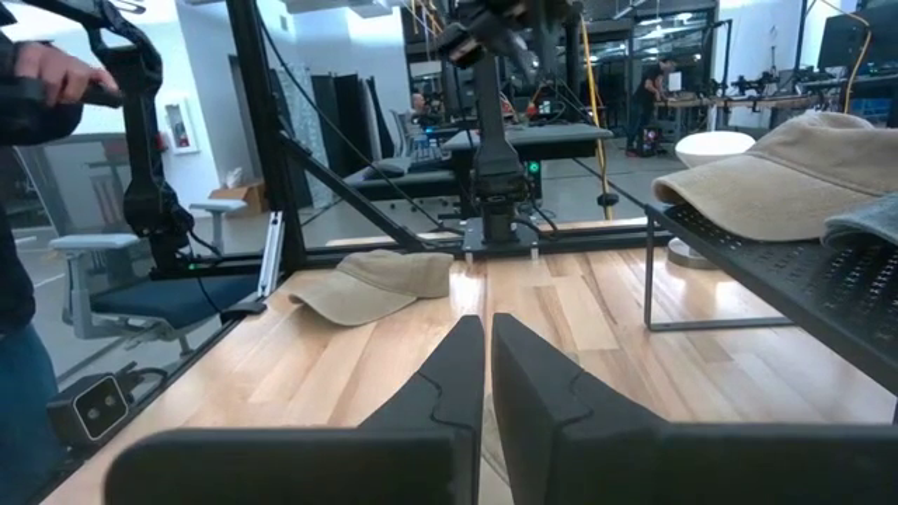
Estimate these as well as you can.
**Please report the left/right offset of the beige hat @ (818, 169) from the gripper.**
25.2 cm right

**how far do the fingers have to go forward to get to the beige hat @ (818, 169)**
22.3 cm

